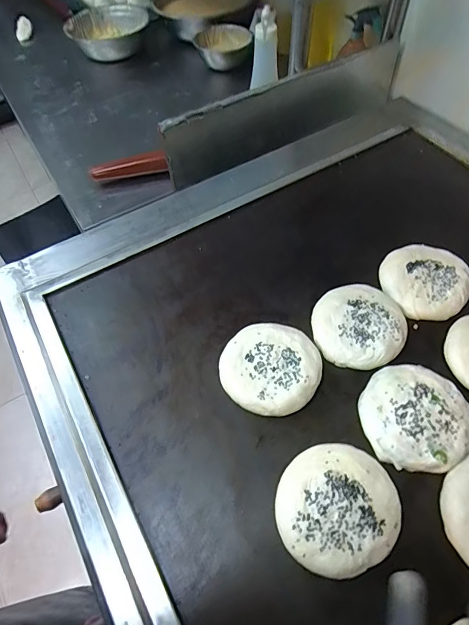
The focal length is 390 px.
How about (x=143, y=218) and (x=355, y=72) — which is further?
(x=355, y=72)

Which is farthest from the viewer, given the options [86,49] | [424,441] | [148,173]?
[86,49]

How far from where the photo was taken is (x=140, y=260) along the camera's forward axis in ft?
2.019

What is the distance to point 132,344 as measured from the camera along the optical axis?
533 millimetres

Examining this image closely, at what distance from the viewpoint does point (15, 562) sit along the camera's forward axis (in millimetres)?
1247

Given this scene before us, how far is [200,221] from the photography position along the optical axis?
0.654m

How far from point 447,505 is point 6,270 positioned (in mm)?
686

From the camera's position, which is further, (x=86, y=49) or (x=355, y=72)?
(x=86, y=49)

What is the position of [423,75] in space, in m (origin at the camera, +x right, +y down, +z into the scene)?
(0.424, -0.530, 0.865)

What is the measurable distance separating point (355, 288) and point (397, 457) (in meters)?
0.224

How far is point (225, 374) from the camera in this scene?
484 millimetres

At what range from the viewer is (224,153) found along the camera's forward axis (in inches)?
31.71

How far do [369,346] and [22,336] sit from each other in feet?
1.576

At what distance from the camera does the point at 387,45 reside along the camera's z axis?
845 mm

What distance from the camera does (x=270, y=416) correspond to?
46.1 cm

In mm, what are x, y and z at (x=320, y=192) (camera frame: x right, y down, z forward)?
(152, -212, 682)

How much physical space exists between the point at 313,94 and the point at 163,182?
0.369m

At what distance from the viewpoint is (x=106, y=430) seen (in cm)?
47.0

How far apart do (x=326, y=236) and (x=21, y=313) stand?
48.0 centimetres

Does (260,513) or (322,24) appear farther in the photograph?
(322,24)

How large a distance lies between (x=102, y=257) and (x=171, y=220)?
132mm

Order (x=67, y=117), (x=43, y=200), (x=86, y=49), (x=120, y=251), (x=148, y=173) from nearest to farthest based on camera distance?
(x=120, y=251) → (x=148, y=173) → (x=67, y=117) → (x=86, y=49) → (x=43, y=200)

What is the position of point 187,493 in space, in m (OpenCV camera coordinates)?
(-0.052, 0.201, 0.429)
